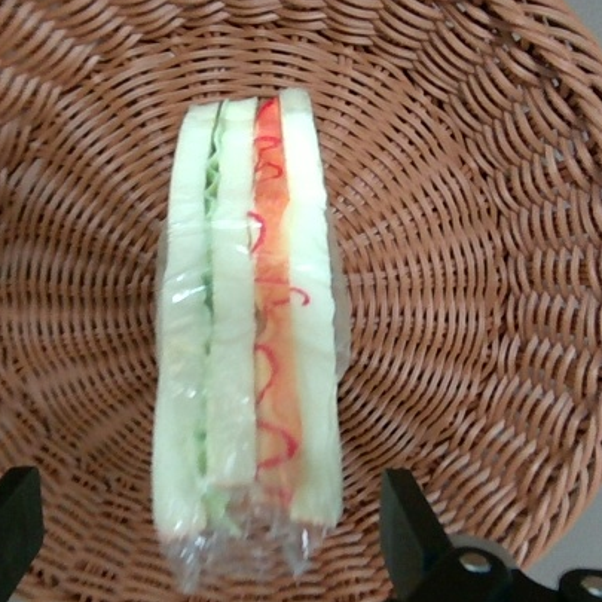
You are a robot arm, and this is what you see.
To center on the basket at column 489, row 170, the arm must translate right.
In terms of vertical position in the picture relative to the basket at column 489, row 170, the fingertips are further down.
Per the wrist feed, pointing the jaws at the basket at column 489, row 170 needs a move up.
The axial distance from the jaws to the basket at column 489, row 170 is 3 in.
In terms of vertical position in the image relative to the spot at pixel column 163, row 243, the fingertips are further down.
